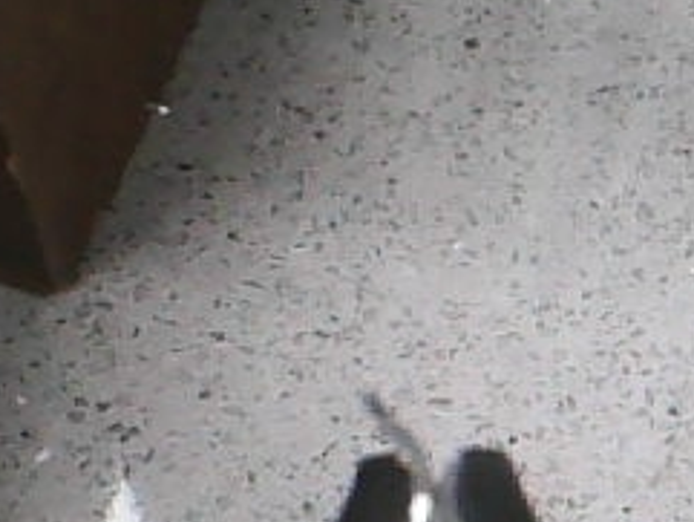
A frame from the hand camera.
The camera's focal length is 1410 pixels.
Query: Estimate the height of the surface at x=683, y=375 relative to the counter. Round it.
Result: It's 0 cm up.
